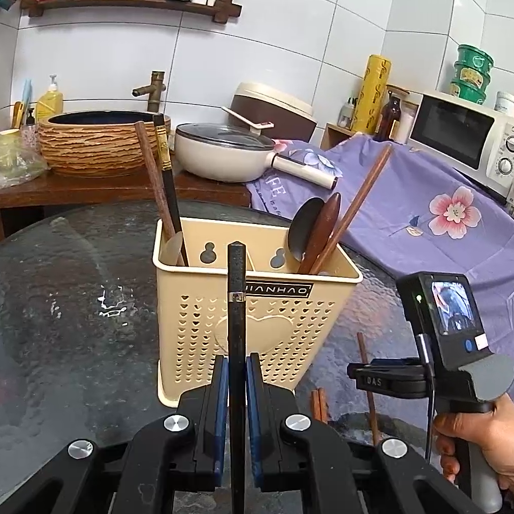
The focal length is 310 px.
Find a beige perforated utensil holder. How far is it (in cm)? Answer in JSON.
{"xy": [294, 310], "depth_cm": 21.5}
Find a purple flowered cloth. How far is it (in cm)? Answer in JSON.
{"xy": [421, 219], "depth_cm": 77.7}
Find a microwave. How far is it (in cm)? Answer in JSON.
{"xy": [486, 143], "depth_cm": 62.8}
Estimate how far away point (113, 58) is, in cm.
80.8
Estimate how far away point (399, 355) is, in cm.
38.1
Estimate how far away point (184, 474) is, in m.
0.066
